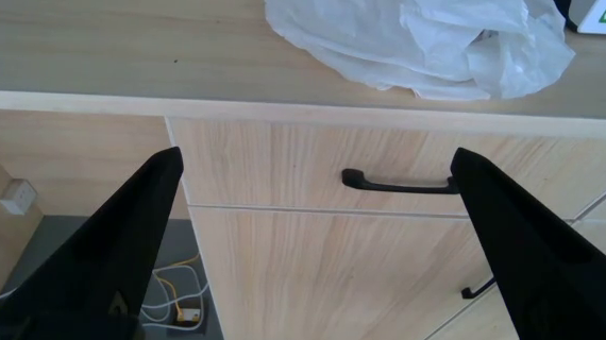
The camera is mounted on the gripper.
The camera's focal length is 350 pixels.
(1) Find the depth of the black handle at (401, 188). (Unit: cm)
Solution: Its depth is about 36 cm.
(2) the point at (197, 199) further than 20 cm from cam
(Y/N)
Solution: Y
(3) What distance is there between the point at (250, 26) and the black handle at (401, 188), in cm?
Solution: Roughly 23 cm in a straight line.
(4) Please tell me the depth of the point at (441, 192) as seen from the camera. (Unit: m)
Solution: Somewhere near 0.36 m.
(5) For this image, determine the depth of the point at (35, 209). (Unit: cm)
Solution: Approximately 120 cm.
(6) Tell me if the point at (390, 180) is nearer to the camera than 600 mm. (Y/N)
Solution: Y
